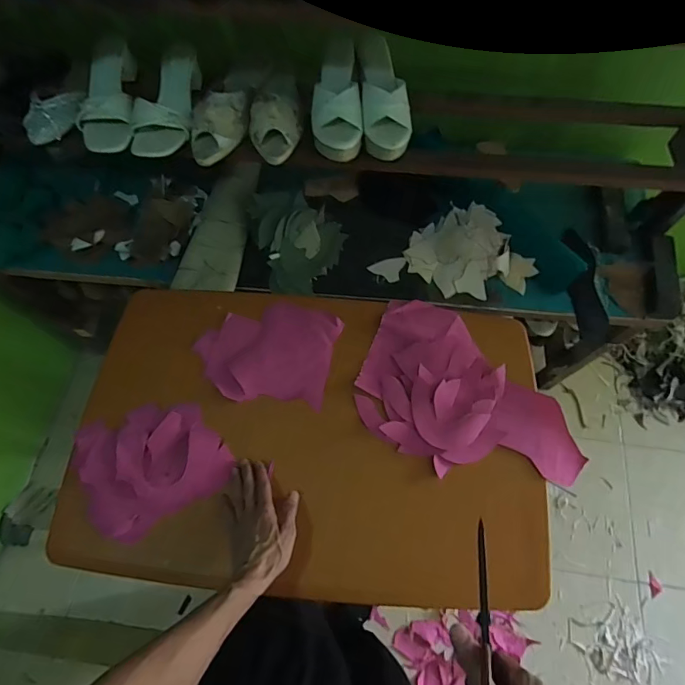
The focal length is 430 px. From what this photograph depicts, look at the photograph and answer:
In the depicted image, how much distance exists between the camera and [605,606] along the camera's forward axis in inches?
46.87

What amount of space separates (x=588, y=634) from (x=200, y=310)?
1.30m

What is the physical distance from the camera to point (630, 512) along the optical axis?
128.6 cm

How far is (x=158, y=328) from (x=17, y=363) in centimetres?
62.3

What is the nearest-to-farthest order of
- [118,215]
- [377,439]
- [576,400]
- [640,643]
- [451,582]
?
[451,582] → [377,439] → [118,215] → [640,643] → [576,400]

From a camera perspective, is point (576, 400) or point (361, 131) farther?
point (576, 400)

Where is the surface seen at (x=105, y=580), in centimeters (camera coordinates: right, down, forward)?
(-68.6, 68.9, 125.6)

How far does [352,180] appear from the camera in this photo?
101.2 centimetres

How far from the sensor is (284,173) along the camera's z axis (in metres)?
0.99

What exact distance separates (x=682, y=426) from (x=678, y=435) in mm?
37

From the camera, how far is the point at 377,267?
0.92m

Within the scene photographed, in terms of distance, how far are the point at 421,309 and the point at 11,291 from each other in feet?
3.19

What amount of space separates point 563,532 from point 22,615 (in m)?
1.52

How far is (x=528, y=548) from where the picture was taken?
0.62 metres

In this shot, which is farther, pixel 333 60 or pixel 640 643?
pixel 640 643

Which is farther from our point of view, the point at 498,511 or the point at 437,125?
the point at 437,125

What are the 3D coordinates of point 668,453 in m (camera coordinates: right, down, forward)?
(0.972, 0.331, 1.296)

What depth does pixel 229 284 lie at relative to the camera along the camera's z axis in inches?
35.04

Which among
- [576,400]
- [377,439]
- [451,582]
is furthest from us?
[576,400]

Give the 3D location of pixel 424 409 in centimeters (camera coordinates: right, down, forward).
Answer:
(13.4, 10.9, 70.5)

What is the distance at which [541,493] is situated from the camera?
65.5 cm

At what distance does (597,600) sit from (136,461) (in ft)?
4.17

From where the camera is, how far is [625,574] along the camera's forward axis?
48.01 inches
